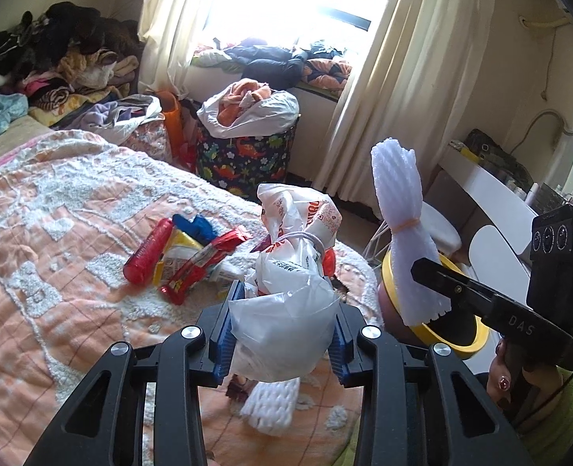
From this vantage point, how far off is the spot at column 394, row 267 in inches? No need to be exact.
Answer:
7
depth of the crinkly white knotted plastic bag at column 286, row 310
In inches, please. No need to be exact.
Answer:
3
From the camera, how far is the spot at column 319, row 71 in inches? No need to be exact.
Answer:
47
